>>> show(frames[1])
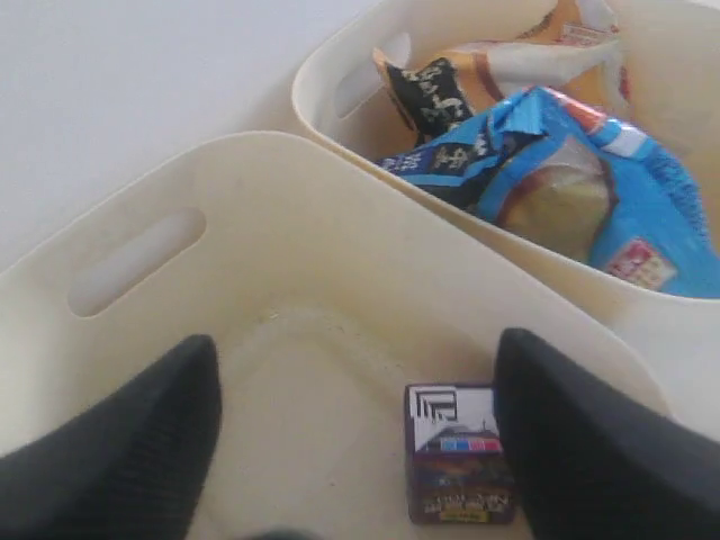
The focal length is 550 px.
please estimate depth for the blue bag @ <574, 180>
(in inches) about 8.9 inches
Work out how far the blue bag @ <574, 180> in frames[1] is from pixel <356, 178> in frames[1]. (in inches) about 3.6 inches
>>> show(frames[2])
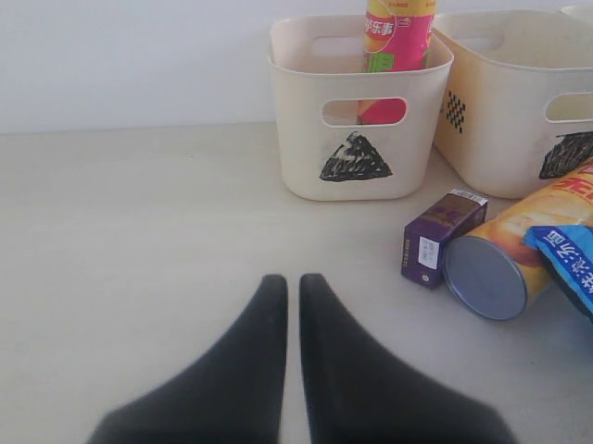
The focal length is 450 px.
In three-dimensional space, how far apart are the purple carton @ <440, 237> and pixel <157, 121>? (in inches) about 18.5 inches
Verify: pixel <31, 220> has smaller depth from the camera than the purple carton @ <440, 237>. no
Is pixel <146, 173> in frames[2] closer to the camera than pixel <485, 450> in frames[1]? no
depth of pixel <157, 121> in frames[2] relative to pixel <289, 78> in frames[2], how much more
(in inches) about 10.3 inches
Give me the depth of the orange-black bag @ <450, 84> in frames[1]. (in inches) about 11.8 inches
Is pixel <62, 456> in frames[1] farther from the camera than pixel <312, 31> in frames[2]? no
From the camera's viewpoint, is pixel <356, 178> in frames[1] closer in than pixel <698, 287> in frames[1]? no
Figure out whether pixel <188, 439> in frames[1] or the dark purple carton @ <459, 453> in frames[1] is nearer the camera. pixel <188, 439> in frames[1]
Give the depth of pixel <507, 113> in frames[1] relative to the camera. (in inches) about 7.7 inches
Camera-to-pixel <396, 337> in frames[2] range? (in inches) about 13.4 inches
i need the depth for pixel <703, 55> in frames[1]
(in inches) about 11.3 inches
